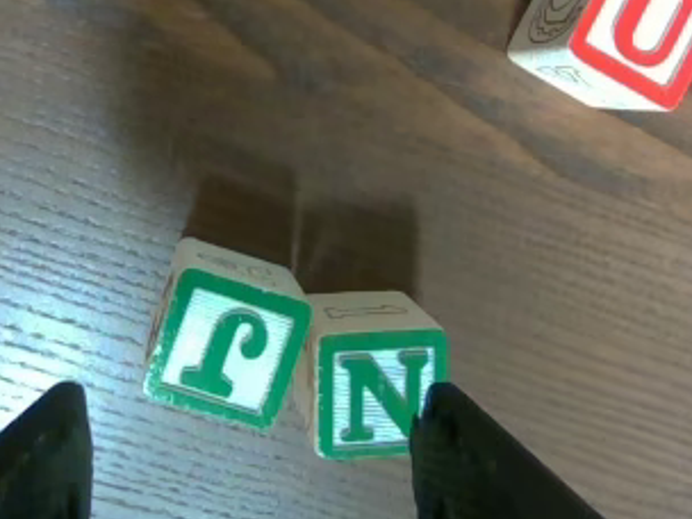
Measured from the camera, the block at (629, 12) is 0.16 m away.
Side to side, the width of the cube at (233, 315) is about 0.03 m.
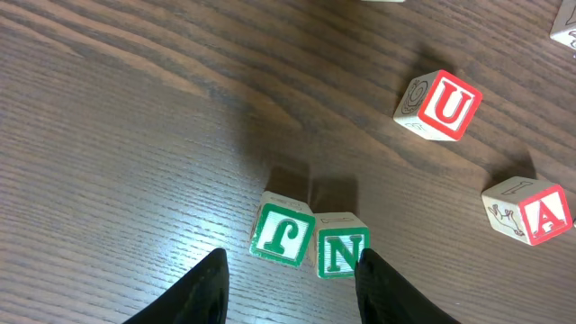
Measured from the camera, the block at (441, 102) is 0.16 m away.
